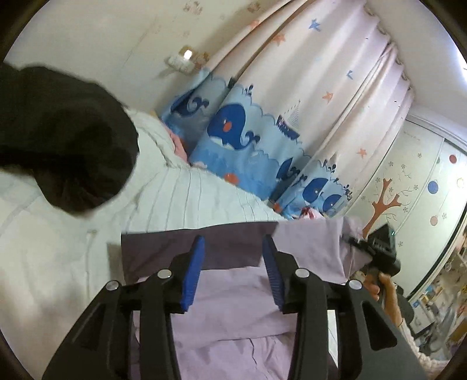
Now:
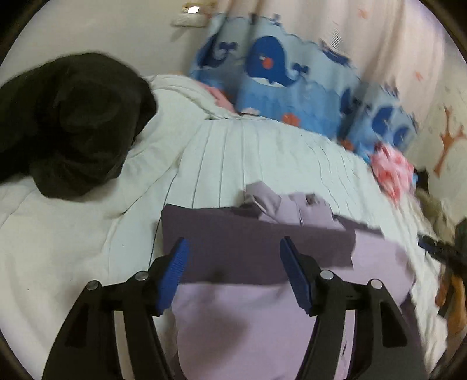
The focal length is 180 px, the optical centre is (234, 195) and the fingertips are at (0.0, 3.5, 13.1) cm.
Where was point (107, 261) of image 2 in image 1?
[87, 267]
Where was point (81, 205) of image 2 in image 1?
[76, 220]
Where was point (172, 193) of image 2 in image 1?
[131, 224]
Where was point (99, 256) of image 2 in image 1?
[82, 262]
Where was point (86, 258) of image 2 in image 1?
[77, 262]
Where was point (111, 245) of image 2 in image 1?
[89, 255]
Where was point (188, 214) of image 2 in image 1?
[151, 237]
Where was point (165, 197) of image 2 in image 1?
[126, 226]
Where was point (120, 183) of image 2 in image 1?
[98, 209]
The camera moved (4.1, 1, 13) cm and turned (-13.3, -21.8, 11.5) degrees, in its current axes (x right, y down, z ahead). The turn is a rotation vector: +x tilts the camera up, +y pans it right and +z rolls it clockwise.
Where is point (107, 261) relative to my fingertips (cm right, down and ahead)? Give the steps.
Same point in image 1: (87, 267)
Lens distortion: too large to triangulate
Depth by eye ≈ 17.7 cm
Right of the camera ≈ -16.3 cm
Down from the camera ≈ 8.4 cm
Offset = (right, down, depth) − fingertips = (-16.3, 8.4, 17.7) − (0.0, 3.5, 13.1) = (-16.3, 4.9, 4.6) cm
Between the fingers? no
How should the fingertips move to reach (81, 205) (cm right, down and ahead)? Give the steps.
Same point in image 1: (76, 220)
Lens distortion: significant, but it mostly cancels in the depth
With the camera's turn undone = (76, 220) rotated by (13.3, 21.8, -11.5) degrees = (174, 195)
Disparity in x = 174 − 81 = 93 px
Pixels from centre = 174 − 234 = -60 px
Depth = (focal length × move right − pixels from centre × move ahead) / disparity = (180 × 4.1 − (-60) × 13) / 93 = (738 − (-780)) / 93 = 1518 / 93 = 16.3 cm
Right of the camera ≈ -19.0 cm
Down from the camera ≈ 1.1 cm
Offset = (right, down, depth) − fingertips = (-19.0, 1.1, 16.3) − (0.0, 3.5, 13.1) = (-19.0, -2.4, 3.2) cm
Between the fingers? no
